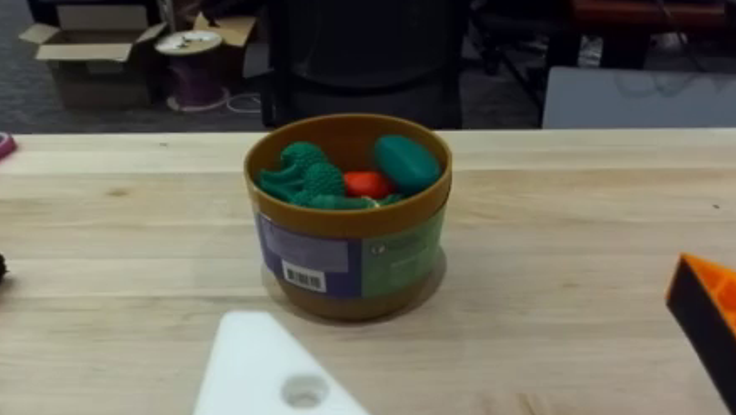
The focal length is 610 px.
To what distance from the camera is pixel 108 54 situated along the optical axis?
2826mm

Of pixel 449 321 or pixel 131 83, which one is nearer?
pixel 449 321

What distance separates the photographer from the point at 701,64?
1566mm

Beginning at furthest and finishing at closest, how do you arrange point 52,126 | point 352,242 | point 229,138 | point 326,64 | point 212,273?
point 52,126 > point 326,64 > point 229,138 > point 212,273 > point 352,242

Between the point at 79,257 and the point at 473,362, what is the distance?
1.063 ft

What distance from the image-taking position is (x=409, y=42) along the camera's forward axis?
4.754ft

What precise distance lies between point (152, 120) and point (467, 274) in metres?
2.66

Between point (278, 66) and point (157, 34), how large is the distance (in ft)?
5.62

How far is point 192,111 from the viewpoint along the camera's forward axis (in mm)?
2914

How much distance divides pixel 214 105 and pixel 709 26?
2131mm

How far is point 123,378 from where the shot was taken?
0.39m

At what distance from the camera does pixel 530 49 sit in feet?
10.10

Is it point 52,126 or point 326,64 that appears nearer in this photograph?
point 326,64

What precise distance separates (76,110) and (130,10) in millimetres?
532

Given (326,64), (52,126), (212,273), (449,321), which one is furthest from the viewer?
(52,126)

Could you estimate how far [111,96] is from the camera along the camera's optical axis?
2.97 m

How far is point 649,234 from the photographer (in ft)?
1.65

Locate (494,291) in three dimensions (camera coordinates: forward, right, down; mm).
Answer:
(448, 94, 62)

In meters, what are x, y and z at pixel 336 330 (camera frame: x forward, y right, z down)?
(0.418, -0.021, 0.085)

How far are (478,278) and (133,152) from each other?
391 millimetres

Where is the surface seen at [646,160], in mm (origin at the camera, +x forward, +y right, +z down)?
(607, 277, -47)

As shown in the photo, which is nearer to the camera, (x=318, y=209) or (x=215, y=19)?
(x=318, y=209)

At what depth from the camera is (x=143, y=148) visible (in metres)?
0.65
